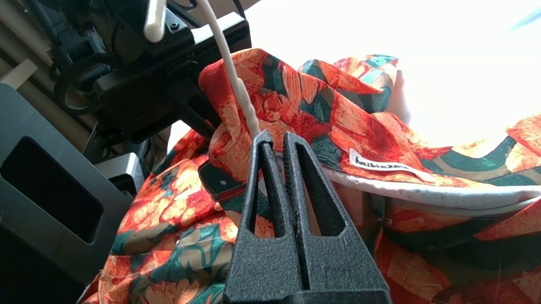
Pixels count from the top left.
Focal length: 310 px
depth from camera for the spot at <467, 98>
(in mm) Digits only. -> 304
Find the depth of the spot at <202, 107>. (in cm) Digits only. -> 20.5
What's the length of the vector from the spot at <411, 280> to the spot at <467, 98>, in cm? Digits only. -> 18.8
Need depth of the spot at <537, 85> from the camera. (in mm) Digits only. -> 281
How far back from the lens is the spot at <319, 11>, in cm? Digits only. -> 58.6
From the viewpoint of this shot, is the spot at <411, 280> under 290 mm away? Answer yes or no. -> yes
